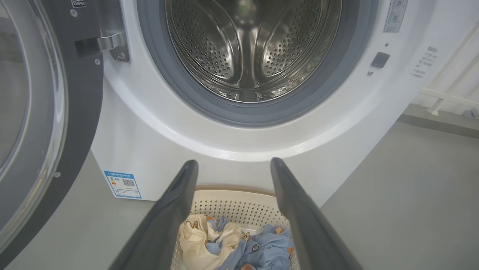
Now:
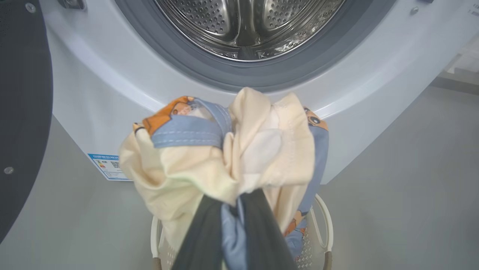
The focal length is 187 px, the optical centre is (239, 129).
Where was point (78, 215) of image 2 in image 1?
[83, 230]
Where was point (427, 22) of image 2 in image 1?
[381, 81]
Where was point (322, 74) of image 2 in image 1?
[304, 116]
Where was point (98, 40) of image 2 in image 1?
[138, 84]
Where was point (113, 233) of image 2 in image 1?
[114, 250]
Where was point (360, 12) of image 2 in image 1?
[330, 74]
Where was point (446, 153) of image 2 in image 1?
[431, 189]
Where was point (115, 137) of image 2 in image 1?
[133, 158]
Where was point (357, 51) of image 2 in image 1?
[330, 100]
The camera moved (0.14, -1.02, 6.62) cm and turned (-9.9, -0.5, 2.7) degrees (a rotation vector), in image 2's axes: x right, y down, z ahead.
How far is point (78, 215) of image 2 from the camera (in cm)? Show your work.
Same point in image 1: (83, 230)
Lens distortion: too large to triangulate
Depth by eye ≈ 40.4 cm
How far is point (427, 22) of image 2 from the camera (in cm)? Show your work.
Same point in image 1: (381, 81)
Lens distortion: too large to triangulate
Depth by eye ≈ 21.1 cm
